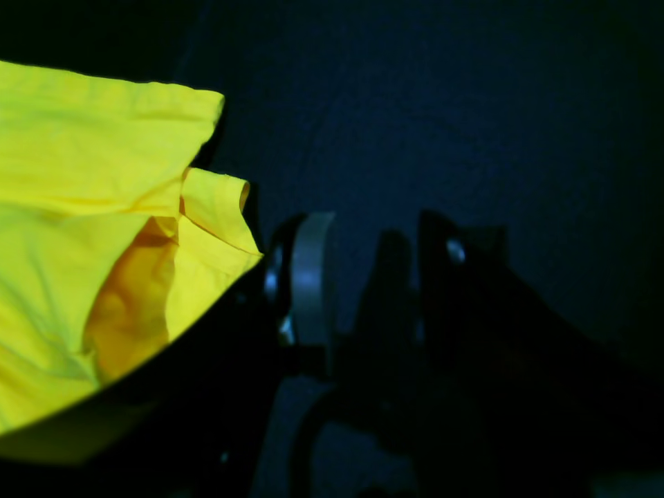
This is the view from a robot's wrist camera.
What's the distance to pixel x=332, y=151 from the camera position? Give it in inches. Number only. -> 7.6
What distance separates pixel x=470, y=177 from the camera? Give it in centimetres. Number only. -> 17.8
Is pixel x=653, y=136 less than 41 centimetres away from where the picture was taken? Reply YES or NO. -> YES
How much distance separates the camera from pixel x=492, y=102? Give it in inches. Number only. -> 7.0
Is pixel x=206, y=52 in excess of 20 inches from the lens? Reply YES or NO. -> NO
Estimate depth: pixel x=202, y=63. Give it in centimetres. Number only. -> 21.7
